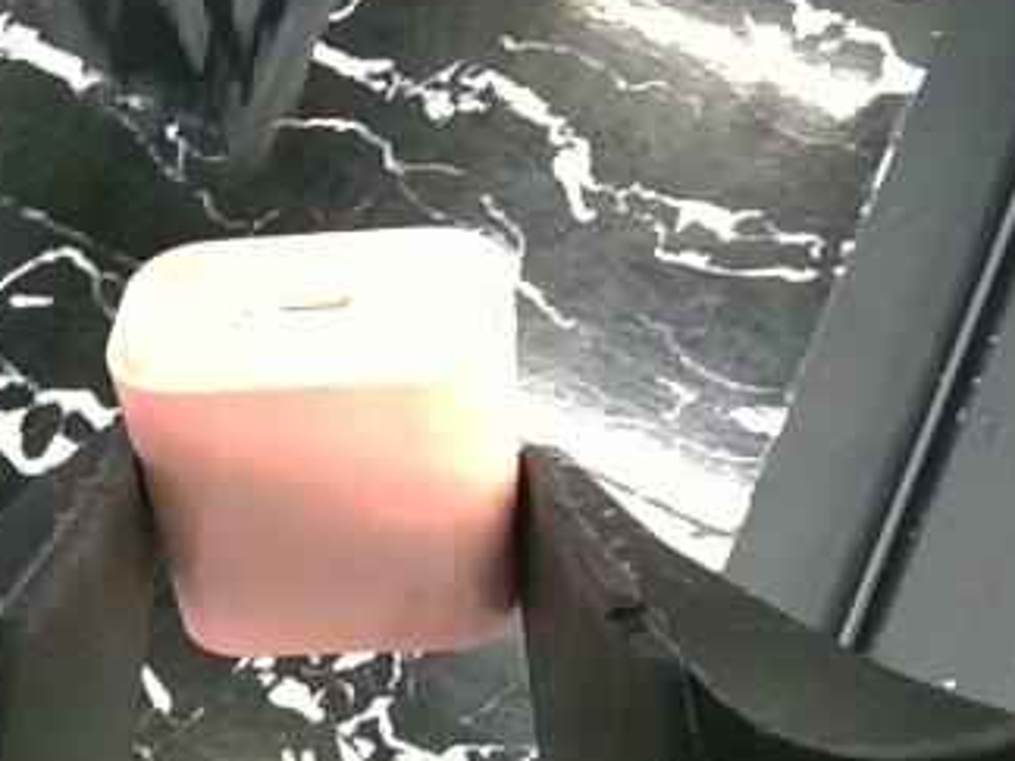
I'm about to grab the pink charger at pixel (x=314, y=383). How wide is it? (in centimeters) That'd be about 4.0 cm.
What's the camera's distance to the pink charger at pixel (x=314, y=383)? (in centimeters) About 11.9 cm from the camera.
